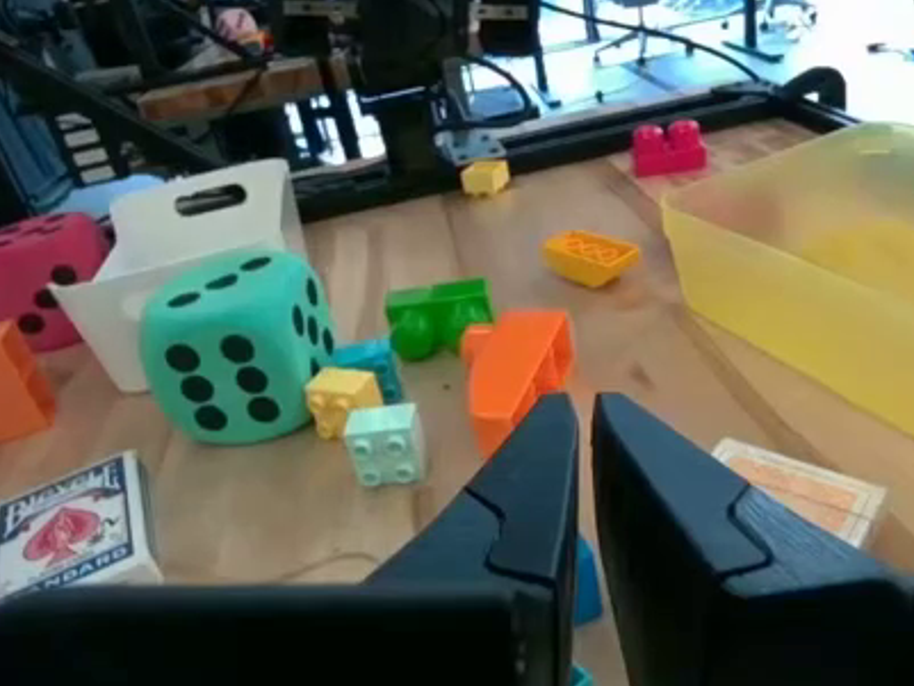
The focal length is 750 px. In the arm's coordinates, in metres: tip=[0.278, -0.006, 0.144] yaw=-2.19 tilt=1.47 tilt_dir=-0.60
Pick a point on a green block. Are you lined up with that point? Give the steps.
Green block: pixel (429, 311)
Spot straight below the gripper: below the image
Offset right in the image ≈ -0.095 m
Offset up in the image ≈ 0.307 m
Image right, in the arm's axes = (cos(yaw), sin(yaw)) = (cos(-2.19), sin(-2.19)) = (-0.580, -0.814)
Image up, in the arm's axes = (-sin(yaw), cos(yaw)) = (0.814, -0.580)
Move = offset right × image right + offset up × image up = -0.095 × (-0.580, -0.814) + 0.307 × (0.814, -0.580) = (0.305, -0.101) m
Target = tip + move = (0.278, -0.006) + (0.305, -0.101) = (0.583, -0.107) m
Length of the move = √(0.305² + (-0.101)²) = 0.321 m
Lined up (within 0.02 m)? 0.321 ≥ 0.02, so no
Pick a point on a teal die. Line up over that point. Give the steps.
Teal die: pixel (238, 343)
Spot straight below the gripper: below the image
Offset right in the image ≈ -0.173 m
Offset up in the image ≈ 0.231 m
Image right, in the arm's axes = (cos(yaw), sin(yaw)) = (cos(-2.19), sin(-2.19)) = (-0.580, -0.814)
Image up, in the arm's axes = (-sin(yaw), cos(yaw)) = (0.814, -0.580)
Move = offset right × image right + offset up × image up = -0.173 × (-0.580, -0.814) + 0.231 × (0.814, -0.580) = (0.288, 0.007) m
Target = tip + move = (0.278, -0.006) + (0.288, 0.007) = (0.566, 0.001) m
Length of the move = √(0.288² + 0.007²) = 0.288 m
Lined up already (within 0.02 m)? 0.288 ≥ 0.02, so no
